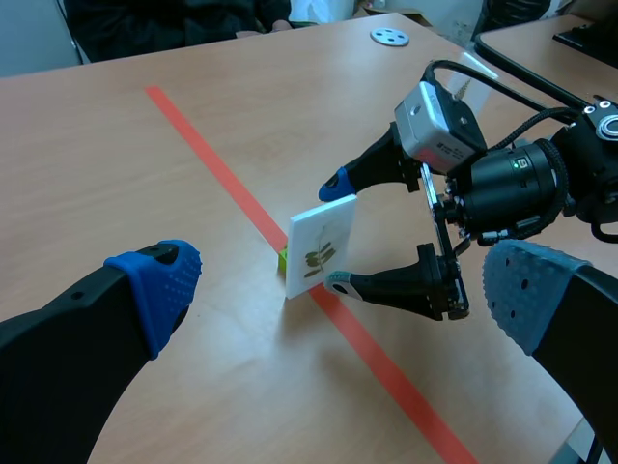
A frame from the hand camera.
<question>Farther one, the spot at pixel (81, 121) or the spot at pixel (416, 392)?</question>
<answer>The spot at pixel (81, 121) is further away.</answer>
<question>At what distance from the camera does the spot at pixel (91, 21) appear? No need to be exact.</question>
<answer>Its depth is about 71cm.</answer>
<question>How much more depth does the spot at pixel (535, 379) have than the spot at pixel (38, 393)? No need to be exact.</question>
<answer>24cm.</answer>
